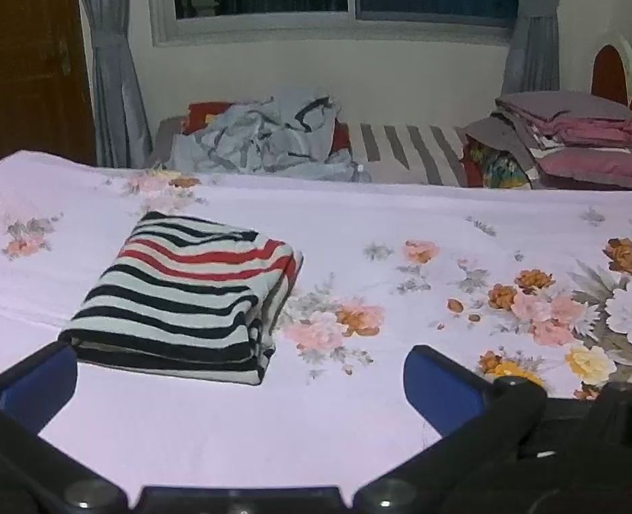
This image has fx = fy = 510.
[INFO] point-to-point distance the point at (x=369, y=22)–the point at (x=430, y=280) (meters): 1.73
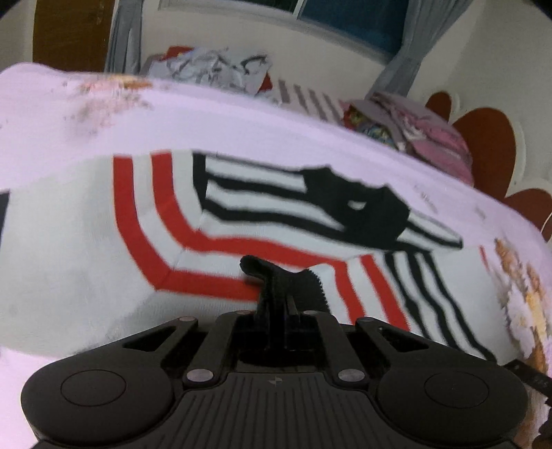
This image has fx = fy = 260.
[INFO] point-to-point distance the point at (x=481, y=131)–the point at (x=357, y=25) (meters): 1.09
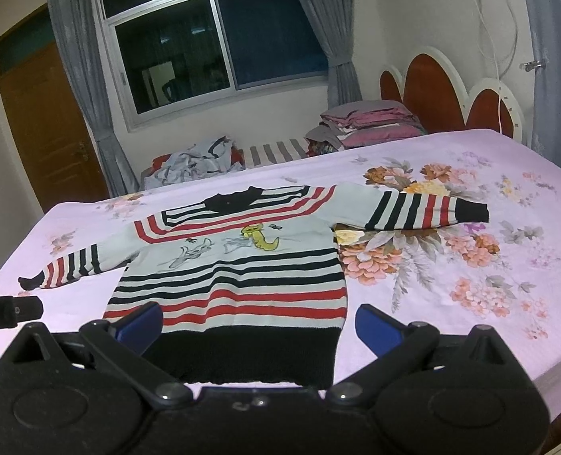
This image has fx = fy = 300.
[INFO] point-to-point distance the point at (x=374, y=114)–the point at (x=455, y=260) (meters): 1.14
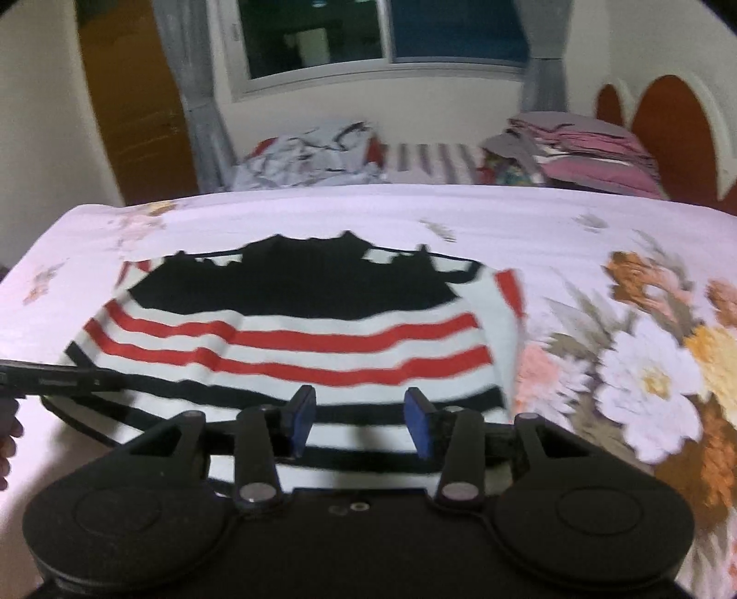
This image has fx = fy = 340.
[INFO] point-to-point distance the point at (x=188, y=311)–the point at (x=447, y=280) (meters): 0.26
